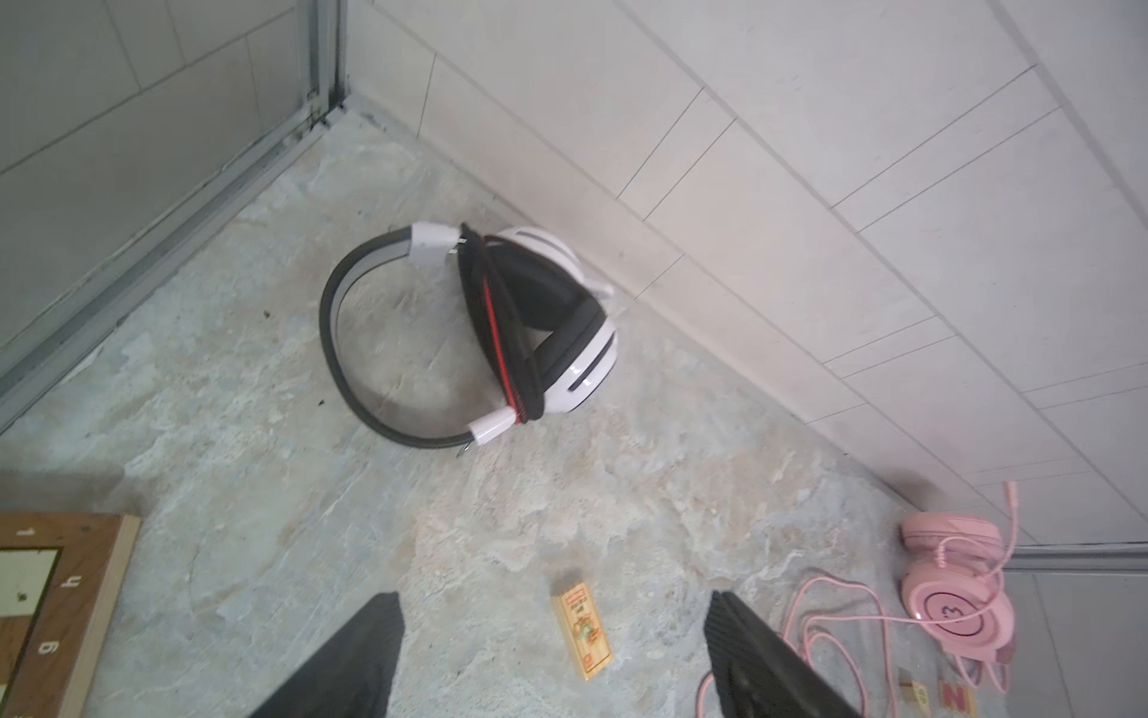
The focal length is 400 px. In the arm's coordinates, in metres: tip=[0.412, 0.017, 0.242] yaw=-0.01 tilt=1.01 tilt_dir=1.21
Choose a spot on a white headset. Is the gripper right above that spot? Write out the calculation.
White headset: pixel (577, 347)
Going straight down, the gripper lands at: (390, 602)
Offset right in the picture ≈ 0.092 m
Offset up in the picture ≈ 0.158 m
Picture right, in the arm's axes = (cos(yaw), sin(yaw)) = (cos(-0.01), sin(-0.01)) = (1.000, -0.010)
Picture up, in the arm's axes = (-sin(yaw), cos(yaw)) = (0.010, 1.000)
Move = offset right · picture right + offset up · picture up = 0.092 · (1.000, -0.010) + 0.158 · (0.010, 1.000) = (0.094, 0.157) m
Target = tip + move = (0.412, 0.017) + (0.094, 0.157) = (0.506, 0.174) m
Distance to move = √(0.094² + 0.157²) = 0.183 m
Lined up (within 0.02 m)? 0.183 ≥ 0.02, so no
